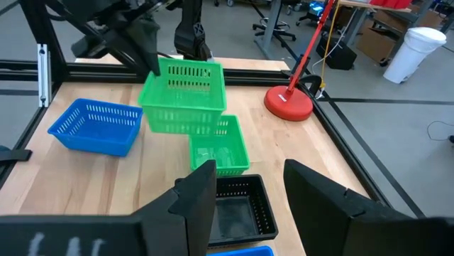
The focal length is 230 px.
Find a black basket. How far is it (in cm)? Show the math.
Location: (243, 225)
Edges: (237, 175), (243, 243)
Span in pixels = √((243 - 237)² + (243 - 175)²) = 68 px
Physical span ≈ 11.2 cm
Distance from the camera = focal length × physical span / span in pixels = 230 × 11.2 / 68 = 37.9 cm
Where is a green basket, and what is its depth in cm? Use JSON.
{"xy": [221, 146], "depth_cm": 53.5}
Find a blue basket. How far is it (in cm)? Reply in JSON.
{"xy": [96, 127], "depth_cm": 52.0}
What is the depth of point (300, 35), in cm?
337.0
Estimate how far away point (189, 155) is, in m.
0.507
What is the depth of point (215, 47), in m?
2.757
